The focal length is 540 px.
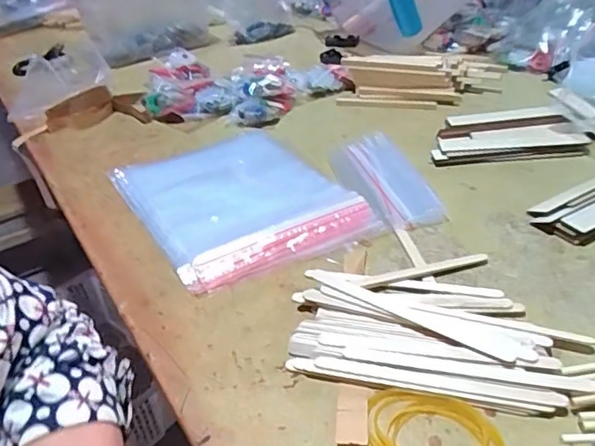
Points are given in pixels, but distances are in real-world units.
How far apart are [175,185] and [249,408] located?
0.326 meters

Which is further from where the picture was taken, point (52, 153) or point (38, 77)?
point (38, 77)

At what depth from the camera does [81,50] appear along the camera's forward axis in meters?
1.107

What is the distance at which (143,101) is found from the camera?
2.557 ft

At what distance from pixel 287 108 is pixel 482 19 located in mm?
412

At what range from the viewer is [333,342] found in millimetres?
376

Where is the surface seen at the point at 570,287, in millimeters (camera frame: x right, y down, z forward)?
(215, 51, 417)

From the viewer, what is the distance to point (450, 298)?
40.9 cm

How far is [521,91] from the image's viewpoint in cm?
74.0

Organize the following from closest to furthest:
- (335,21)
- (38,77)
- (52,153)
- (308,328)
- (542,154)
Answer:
1. (308,328)
2. (542,154)
3. (52,153)
4. (38,77)
5. (335,21)

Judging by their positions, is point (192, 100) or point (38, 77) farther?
point (38, 77)

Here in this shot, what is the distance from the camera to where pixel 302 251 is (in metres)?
0.479

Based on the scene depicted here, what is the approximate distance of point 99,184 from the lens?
2.023 ft

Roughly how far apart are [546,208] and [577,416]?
22.7 cm

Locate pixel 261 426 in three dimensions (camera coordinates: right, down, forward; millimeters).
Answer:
(-22, 125, 335)

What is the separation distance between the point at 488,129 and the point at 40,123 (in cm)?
61.4

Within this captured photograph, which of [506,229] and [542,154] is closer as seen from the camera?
[506,229]

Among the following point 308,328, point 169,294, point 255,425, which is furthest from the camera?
point 169,294

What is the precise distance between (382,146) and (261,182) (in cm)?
14.2

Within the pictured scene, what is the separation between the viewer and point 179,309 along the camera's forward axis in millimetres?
435

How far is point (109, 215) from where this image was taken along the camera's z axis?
1.849 ft

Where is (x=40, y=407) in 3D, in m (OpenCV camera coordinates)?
(-0.141, 0.102, 0.305)

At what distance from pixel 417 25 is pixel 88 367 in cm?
72.7
